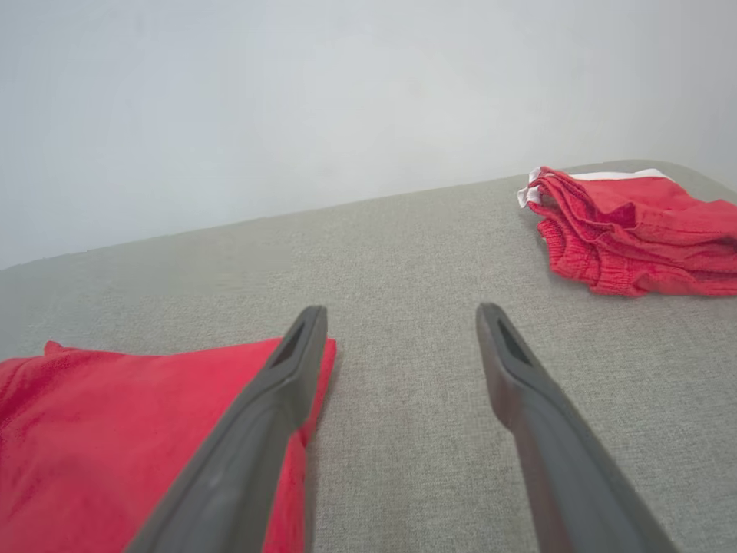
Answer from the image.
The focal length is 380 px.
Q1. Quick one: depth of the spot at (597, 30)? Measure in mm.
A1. 510mm

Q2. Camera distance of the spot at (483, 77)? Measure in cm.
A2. 55.6cm

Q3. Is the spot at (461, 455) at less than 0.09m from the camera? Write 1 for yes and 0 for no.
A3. 0

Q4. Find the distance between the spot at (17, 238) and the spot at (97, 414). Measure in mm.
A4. 742mm

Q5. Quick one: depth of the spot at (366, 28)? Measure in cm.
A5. 53.9cm

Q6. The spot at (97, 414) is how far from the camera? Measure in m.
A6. 0.215m

